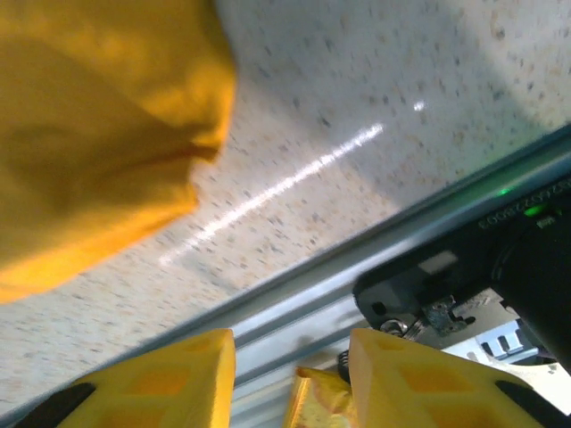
Measured left/right from the fingertips, the fabric at x=118, y=88 sits 2.7 inches left.
Along the tool axis, the fabric at x=118, y=88 sits beyond the tool tip by 3.0 inches.
